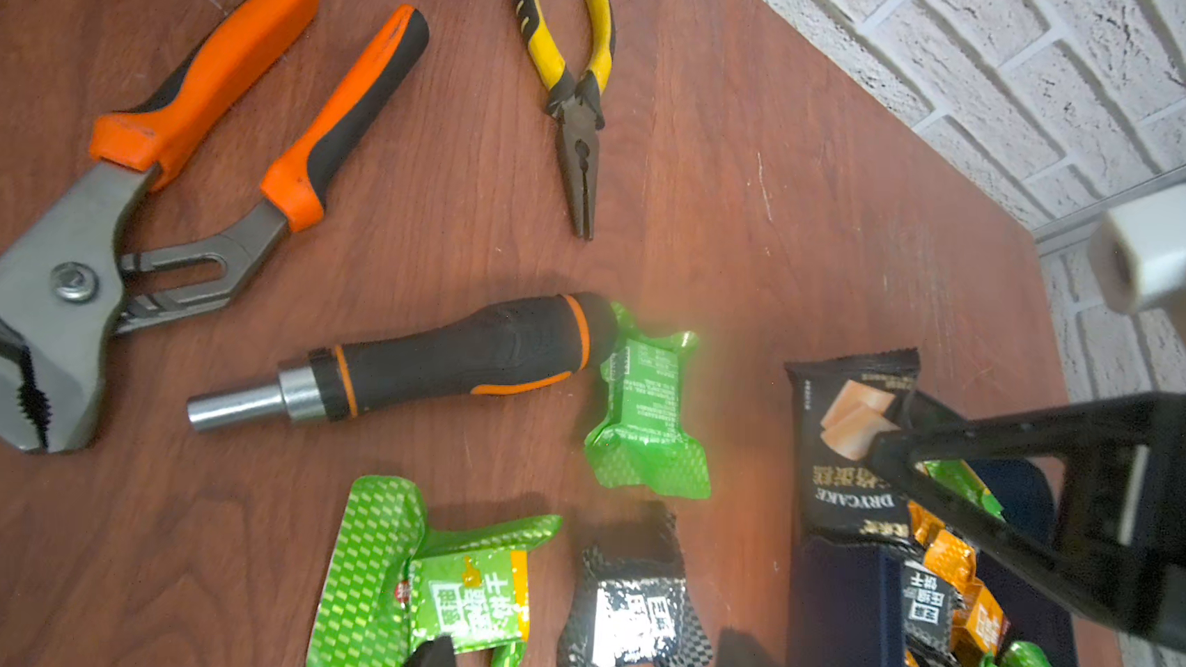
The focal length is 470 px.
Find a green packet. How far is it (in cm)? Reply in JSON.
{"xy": [639, 447], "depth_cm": 21.3}
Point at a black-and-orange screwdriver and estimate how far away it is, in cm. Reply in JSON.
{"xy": [524, 342], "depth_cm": 18.0}
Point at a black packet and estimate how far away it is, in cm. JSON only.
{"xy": [853, 510], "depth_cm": 20.1}
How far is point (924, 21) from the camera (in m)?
0.429
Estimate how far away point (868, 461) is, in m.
0.196
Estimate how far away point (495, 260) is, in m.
0.220
